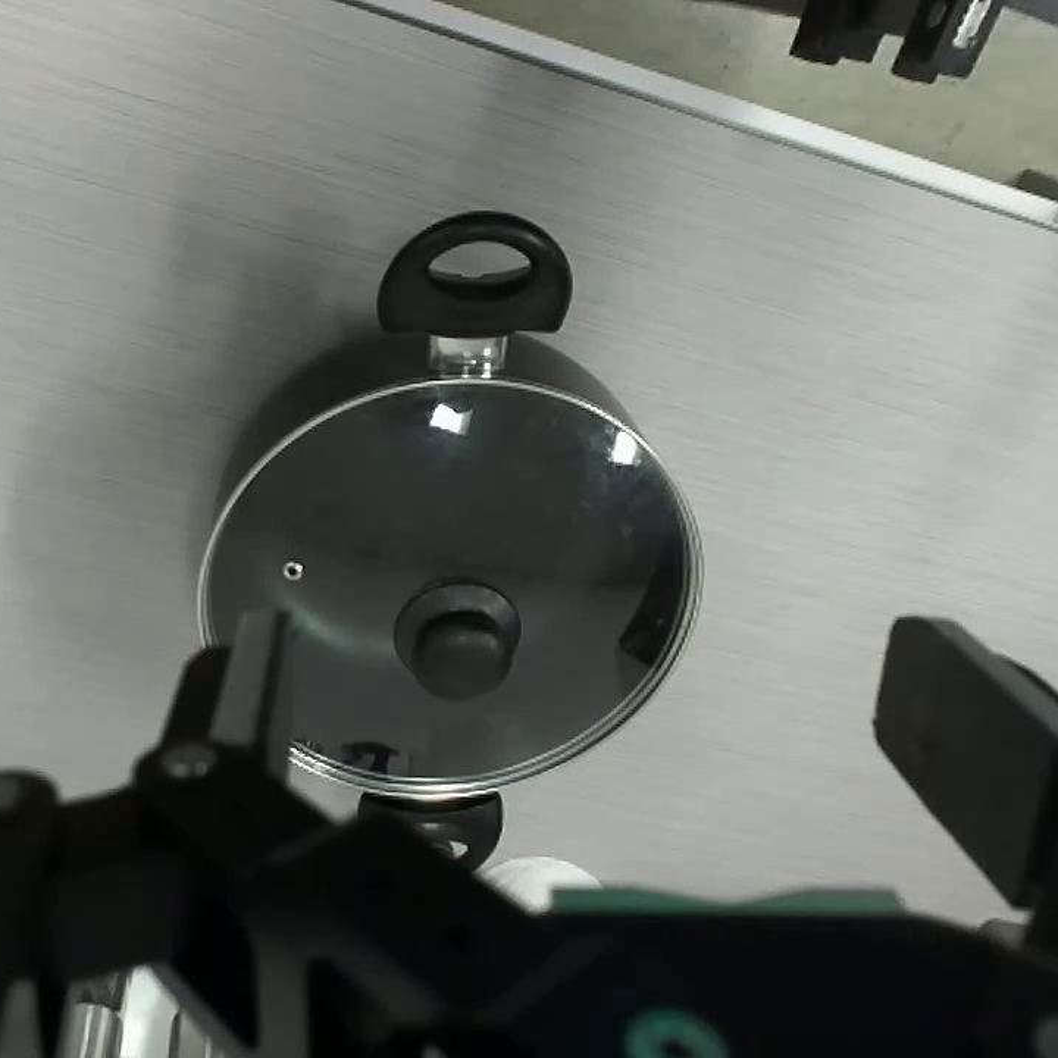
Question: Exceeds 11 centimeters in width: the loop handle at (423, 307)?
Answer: No

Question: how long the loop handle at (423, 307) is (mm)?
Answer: 81

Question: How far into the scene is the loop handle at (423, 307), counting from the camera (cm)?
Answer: 46.9

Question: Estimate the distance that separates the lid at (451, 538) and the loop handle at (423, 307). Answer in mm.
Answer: 114

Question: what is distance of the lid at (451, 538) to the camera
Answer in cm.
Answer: 52.0

